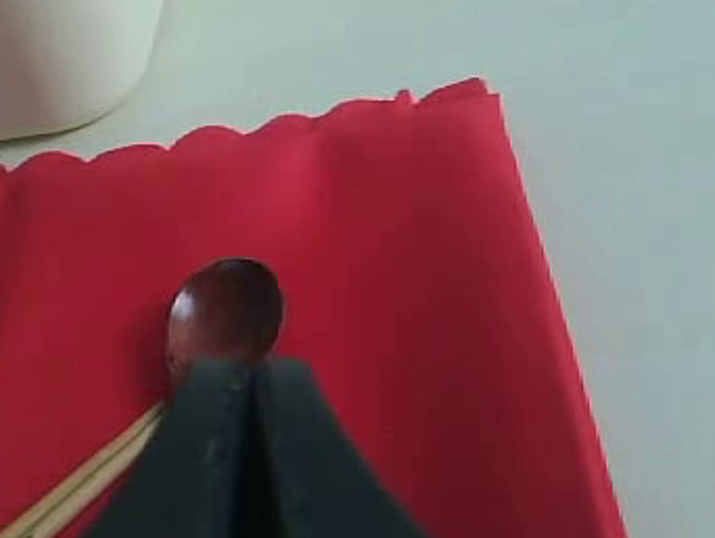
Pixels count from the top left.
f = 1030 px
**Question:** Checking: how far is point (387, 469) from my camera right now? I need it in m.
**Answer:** 0.310

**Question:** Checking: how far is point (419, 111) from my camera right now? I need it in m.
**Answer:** 0.423

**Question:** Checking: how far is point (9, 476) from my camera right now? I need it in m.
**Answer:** 0.329

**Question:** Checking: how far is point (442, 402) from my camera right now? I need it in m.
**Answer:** 0.322

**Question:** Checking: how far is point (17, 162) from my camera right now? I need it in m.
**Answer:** 0.464

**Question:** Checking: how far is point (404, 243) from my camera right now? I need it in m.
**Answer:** 0.373

